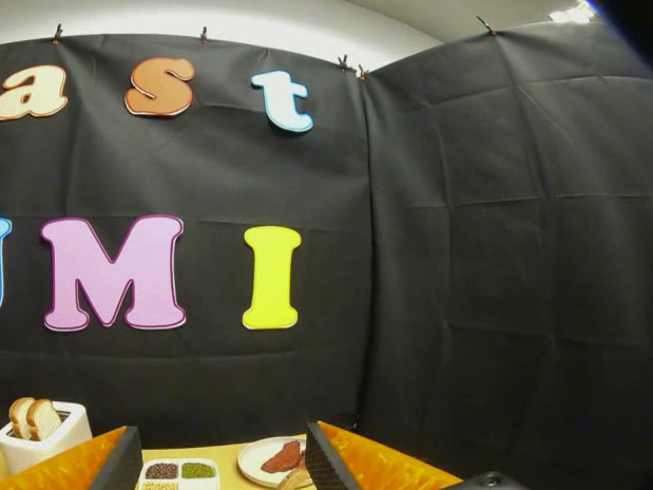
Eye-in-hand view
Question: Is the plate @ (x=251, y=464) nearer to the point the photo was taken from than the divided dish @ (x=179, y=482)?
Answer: Nope.

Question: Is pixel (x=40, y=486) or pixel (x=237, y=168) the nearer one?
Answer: Pixel (x=40, y=486).

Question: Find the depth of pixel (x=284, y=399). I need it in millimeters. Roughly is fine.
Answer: 904 mm.

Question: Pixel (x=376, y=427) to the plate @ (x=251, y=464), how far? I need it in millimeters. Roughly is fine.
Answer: 561 mm.

